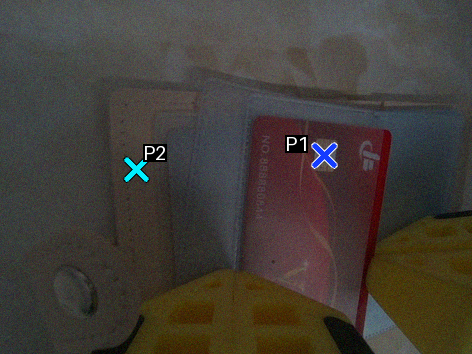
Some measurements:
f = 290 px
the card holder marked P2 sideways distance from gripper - 3 cm to the left
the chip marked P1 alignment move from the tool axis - 3 cm to the right, 4 cm up
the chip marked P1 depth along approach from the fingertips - 2 cm
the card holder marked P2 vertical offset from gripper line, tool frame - 4 cm up
